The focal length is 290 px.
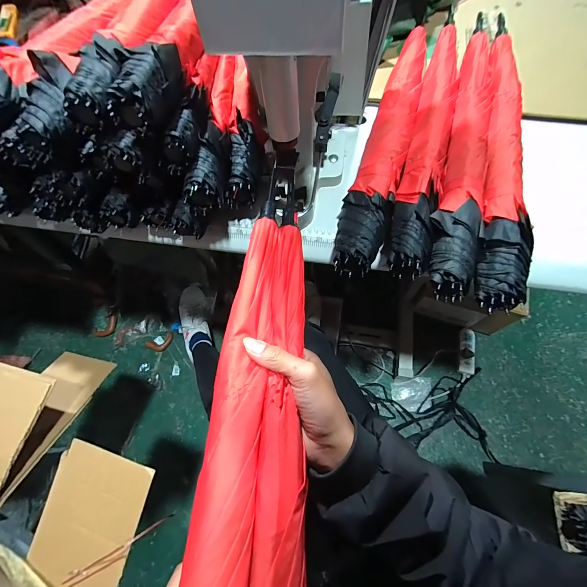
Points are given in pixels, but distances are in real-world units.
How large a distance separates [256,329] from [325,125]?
1.068 ft

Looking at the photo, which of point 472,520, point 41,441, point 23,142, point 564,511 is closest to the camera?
point 472,520

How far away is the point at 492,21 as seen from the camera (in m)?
0.63

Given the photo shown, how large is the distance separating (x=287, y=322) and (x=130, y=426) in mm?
1031

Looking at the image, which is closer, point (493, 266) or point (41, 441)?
point (493, 266)

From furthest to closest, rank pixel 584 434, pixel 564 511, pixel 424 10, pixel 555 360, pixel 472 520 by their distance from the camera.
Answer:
pixel 555 360, pixel 584 434, pixel 424 10, pixel 564 511, pixel 472 520

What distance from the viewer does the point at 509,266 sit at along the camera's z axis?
0.34 metres

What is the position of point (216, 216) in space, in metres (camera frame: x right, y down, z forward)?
(-0.123, -0.122, 0.456)

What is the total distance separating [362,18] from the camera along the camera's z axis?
0.39 metres

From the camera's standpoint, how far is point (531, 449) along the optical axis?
2.950 feet

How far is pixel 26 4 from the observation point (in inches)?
25.36

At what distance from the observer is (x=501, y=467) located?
2.598 ft

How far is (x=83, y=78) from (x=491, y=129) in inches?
21.79

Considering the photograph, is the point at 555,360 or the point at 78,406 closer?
the point at 78,406

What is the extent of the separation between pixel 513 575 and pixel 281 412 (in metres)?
0.24

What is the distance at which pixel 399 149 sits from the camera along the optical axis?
43.2 cm

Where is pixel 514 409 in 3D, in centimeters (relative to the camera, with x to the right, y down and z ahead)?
(73.6, 38.7, 95.7)

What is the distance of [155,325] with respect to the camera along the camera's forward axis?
114.0 centimetres

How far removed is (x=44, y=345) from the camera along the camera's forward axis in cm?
110.8

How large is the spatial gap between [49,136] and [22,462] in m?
0.56

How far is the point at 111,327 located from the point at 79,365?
514 millimetres

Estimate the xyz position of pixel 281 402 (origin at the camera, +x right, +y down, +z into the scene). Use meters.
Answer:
(-0.011, 0.100, 0.263)
